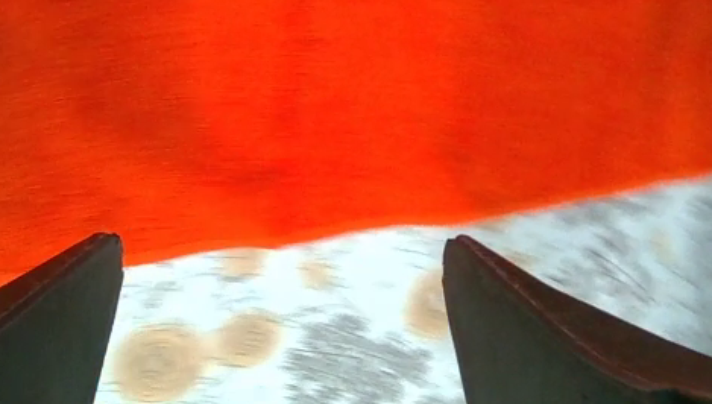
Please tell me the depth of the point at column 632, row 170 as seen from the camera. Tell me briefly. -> 40.1 centimeters or so.
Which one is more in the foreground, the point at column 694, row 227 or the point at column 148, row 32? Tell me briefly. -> The nearer one is the point at column 148, row 32.
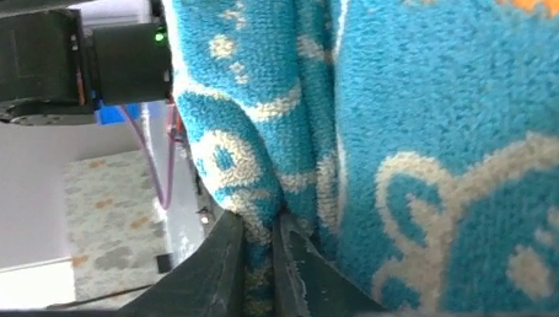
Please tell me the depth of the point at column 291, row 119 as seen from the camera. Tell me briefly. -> 12.8 centimeters or so.
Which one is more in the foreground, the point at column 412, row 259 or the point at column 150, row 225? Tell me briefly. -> The nearer one is the point at column 412, row 259.
